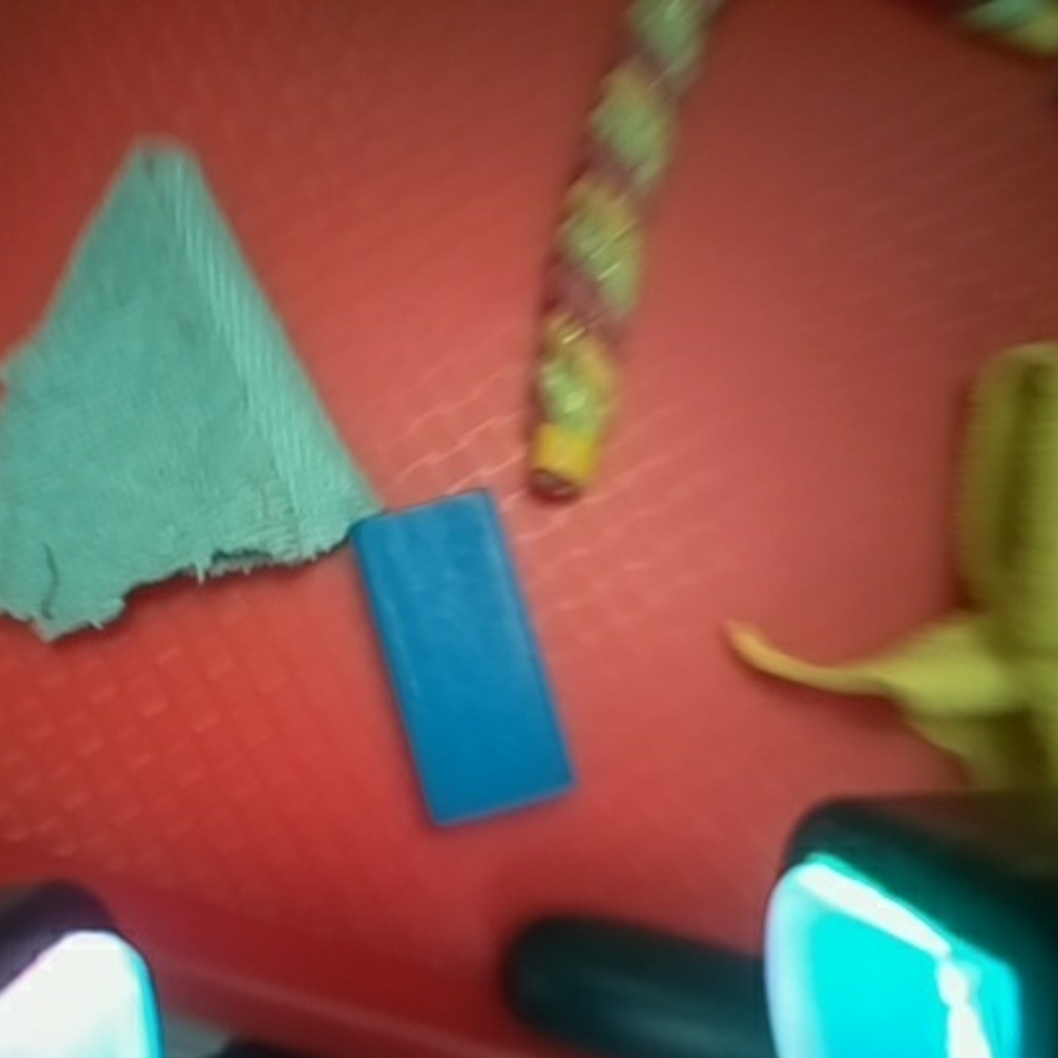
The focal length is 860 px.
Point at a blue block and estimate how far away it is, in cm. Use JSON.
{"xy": [450, 618], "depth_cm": 16.5}
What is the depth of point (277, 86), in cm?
19.2
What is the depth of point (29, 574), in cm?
17.0
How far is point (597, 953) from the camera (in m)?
0.16
